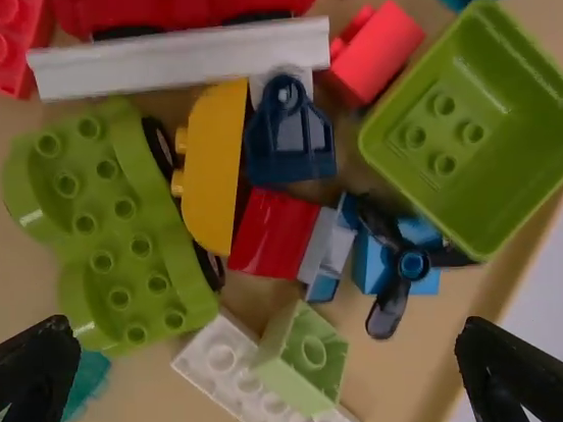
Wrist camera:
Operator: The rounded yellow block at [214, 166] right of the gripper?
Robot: no
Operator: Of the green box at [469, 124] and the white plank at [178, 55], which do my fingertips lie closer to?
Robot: the white plank
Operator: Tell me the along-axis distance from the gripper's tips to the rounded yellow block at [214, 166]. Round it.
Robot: 6 cm
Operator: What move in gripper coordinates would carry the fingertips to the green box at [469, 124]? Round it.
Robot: 8 cm right, 3 cm up, 8 cm forward
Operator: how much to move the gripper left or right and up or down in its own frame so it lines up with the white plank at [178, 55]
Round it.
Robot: 3 cm left, 6 cm up
